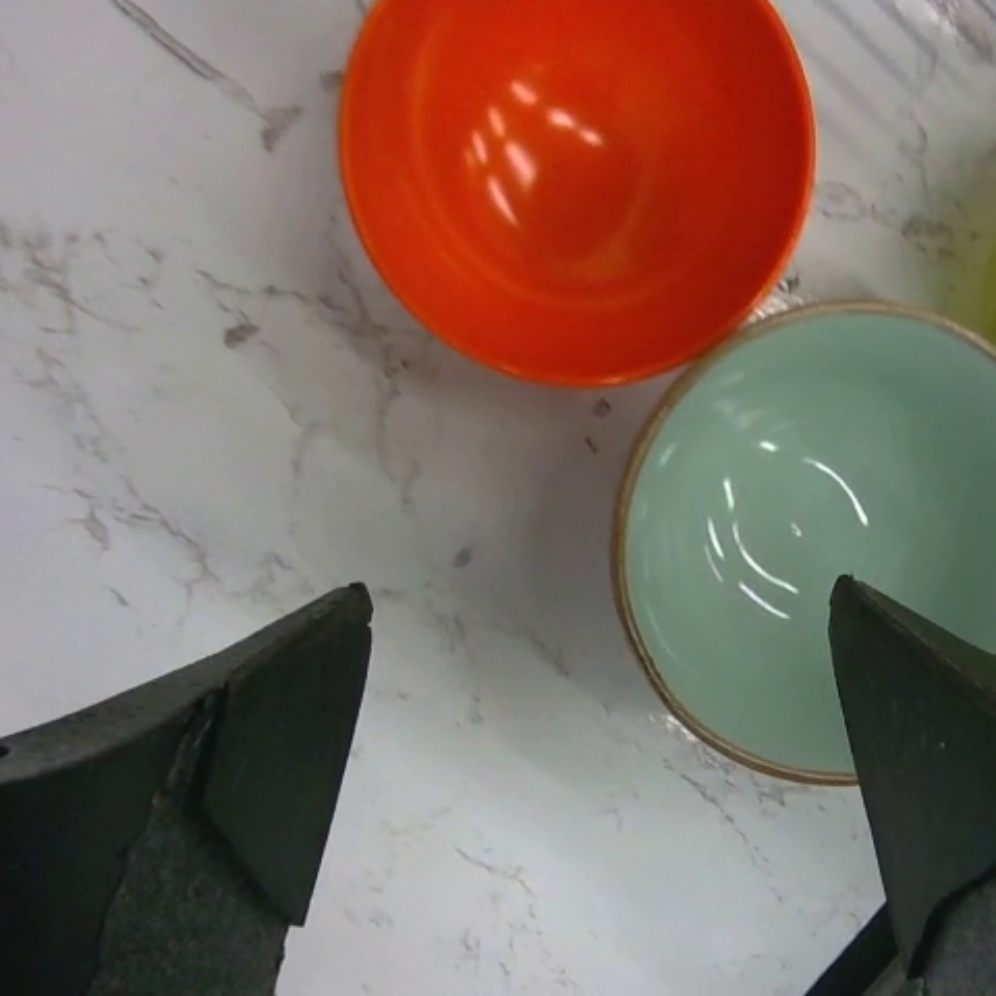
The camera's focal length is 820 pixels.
> To bring the grey-green bowl at (860,440) to the middle of the view, should the image content be dragged right or left?
Left.
> Drag the grey-green bowl at (860,440) horizontally toward the nearest side edge of the frame. Which of its sides is at the back, left or right?
Left.
